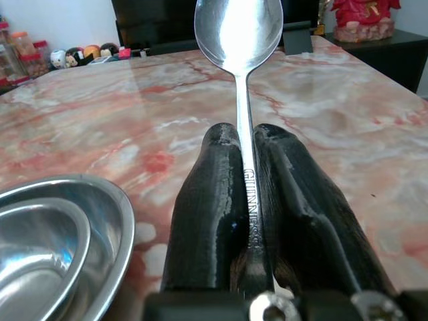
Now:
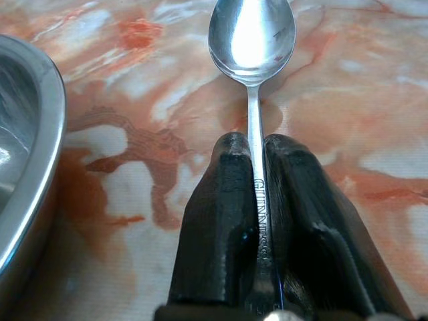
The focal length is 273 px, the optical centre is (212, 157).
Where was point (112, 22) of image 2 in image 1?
[142, 153]
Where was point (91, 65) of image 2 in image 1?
[130, 184]
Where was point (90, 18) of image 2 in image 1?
[127, 151]
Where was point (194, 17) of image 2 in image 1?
[195, 149]
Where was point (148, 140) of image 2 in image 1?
[168, 231]
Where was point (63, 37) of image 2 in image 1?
[110, 164]
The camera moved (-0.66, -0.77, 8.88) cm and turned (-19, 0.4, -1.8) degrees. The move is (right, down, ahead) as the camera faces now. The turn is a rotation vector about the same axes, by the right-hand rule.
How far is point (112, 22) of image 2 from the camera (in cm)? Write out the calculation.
In image 1: (142, 153)
Lens distortion: small
Without the rotation = (142, 153) rotated by (19, -0.4, 1.8) degrees = (137, 56)
Parallax in y = 56 - 22 = 34 px
Pixels from centre = 56 - 157 = -101 px
Depth = (focal length · move down - pixels from centre · move ahead) / parallax = (273 · (-0.77) - (-101) · 8.88) / 34 = (-210.21 - (-896.88)) / 34 = 686.67 / 34 = 20.2 cm
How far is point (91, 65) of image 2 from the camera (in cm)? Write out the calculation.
In image 1: (130, 184)
Lens distortion: small
Without the rotation = (130, 184) rotated by (19, -0.4, 1.8) degrees = (126, 89)
Parallax in x = 126 - 91 = 35 px
Pixels from centre = 126 - 212 = -86 px
Depth = (focal length · move right - pixels from centre · move ahead) / parallax = (273 · (-0.66) - (-86) · 8.88) / 35 = (-180.18 - (-763.68)) / 35 = 583.5 / 35 = 16.7 cm
